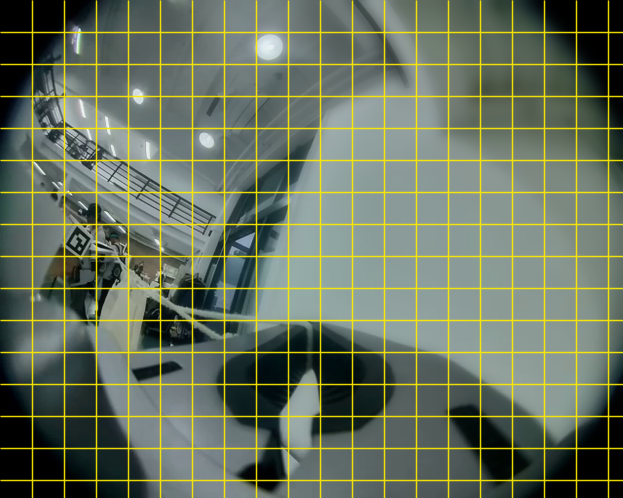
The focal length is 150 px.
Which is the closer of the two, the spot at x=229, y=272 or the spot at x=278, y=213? spot at x=278, y=213
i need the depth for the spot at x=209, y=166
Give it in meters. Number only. 4.28
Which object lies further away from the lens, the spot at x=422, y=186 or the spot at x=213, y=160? spot at x=213, y=160
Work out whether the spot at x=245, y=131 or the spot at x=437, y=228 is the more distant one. spot at x=245, y=131
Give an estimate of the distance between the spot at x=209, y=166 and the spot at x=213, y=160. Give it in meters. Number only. 0.32
